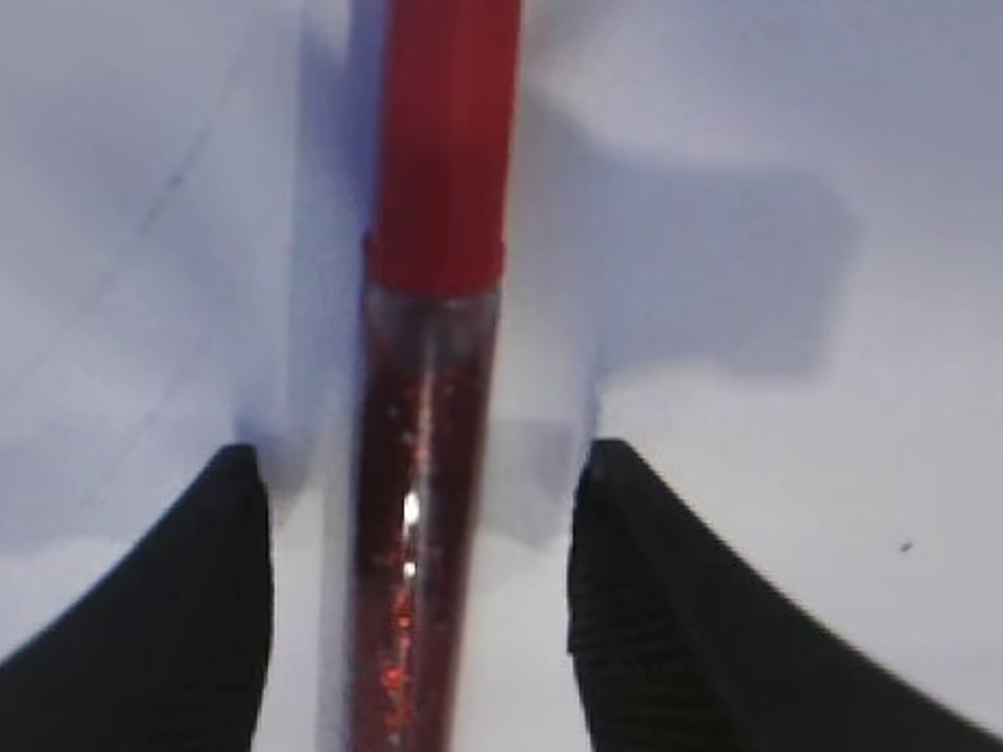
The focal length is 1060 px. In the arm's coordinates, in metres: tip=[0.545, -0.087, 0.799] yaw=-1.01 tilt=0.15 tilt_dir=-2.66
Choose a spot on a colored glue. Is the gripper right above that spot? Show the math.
Colored glue: pixel (433, 316)
Going straight down, the gripper lands at: (416, 472)
Gap right in the picture: about 0.002 m
Gap up in the picture: about 0.025 m
Picture right, in the arm's axes = (cos(yaw), sin(yaw)) = (cos(-1.01), sin(-1.01)) = (0.532, -0.847)
Picture up, in the arm's axes = (-sin(yaw), cos(yaw)) = (0.847, 0.532)
Move = gap right * picture right + gap up * picture up = 0.002 * (0.532, -0.847) + 0.025 * (0.847, 0.532) = (0.022, 0.012) m
Target = tip + move = (0.545, -0.087) + (0.022, 0.012) = (0.567, -0.075) m
Distance to move = sqrt(0.022^2 + 0.012^2) = 0.025 m
Lined up (within 0.02 m)? 0.025 >= 0.02, so no
